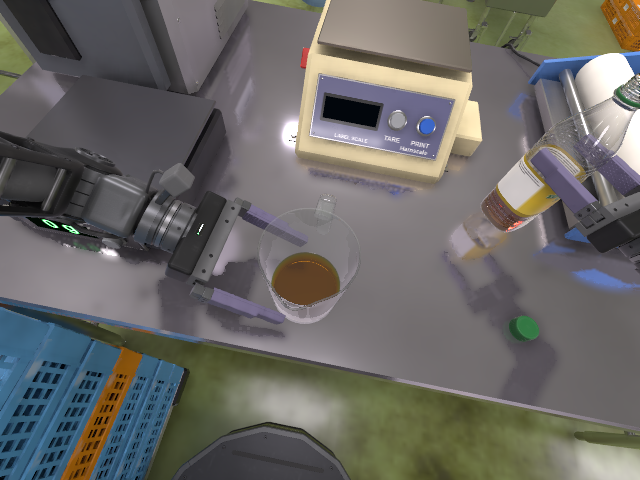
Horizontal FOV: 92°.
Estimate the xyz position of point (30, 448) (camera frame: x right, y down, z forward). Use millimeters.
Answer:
(-414, 298, 438)

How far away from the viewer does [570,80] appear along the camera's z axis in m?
0.700

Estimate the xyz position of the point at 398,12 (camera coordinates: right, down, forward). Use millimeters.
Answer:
(145, -421, 569)

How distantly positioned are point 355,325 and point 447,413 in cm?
94.6

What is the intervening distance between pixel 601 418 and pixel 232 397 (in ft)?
3.372

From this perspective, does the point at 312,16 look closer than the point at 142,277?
No

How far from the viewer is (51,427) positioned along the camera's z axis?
1.522 feet

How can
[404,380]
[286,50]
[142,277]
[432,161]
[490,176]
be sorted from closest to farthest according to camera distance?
[404,380] → [142,277] → [432,161] → [490,176] → [286,50]

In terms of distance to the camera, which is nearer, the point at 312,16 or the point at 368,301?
the point at 368,301

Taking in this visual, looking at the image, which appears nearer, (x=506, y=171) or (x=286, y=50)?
(x=506, y=171)

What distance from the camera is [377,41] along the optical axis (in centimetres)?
51.7

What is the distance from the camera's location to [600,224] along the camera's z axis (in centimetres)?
38.6

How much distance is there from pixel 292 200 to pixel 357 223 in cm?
12.5

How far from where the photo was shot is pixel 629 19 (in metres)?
2.486

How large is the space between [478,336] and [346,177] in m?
0.353

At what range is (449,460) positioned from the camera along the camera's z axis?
3.502 ft

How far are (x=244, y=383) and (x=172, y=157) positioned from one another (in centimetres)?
92.1

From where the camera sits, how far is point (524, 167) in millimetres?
473

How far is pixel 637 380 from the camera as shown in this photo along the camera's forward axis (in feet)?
1.502

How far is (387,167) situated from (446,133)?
118mm

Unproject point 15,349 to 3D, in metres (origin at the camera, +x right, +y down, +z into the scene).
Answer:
(-0.380, 0.137, 0.383)

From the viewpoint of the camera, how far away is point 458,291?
502mm

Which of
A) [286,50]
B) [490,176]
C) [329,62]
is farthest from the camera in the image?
[286,50]
